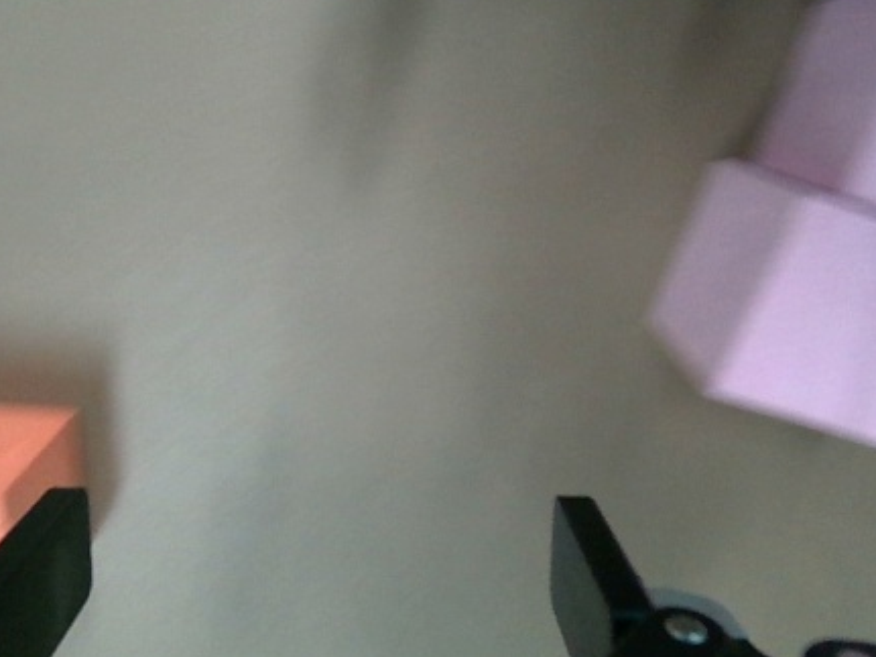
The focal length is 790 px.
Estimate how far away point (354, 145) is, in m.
0.26
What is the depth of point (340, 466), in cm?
29.5
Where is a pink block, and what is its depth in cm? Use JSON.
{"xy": [820, 312], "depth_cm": 20.9}
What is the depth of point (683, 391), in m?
0.28
